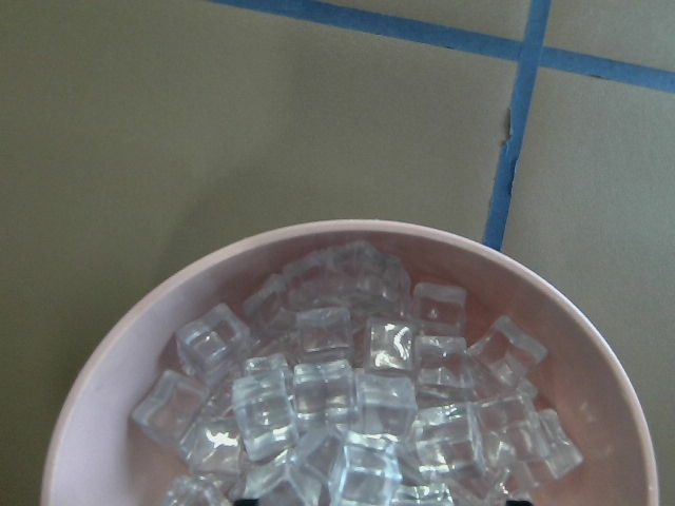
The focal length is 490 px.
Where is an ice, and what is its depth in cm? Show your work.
Location: (165, 415)
Opposite edges: (149, 394), (191, 421)
Size in pixels = sqrt((191 - 149)^2 + (421 - 394)^2) = 50 px
Physical size ≈ 2.1 cm
Depth = focal length * physical size / size in pixels = 490 * 2.1 / 50 = 20.6 cm
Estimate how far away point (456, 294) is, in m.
0.20
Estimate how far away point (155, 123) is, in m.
0.24
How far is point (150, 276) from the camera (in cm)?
24.8
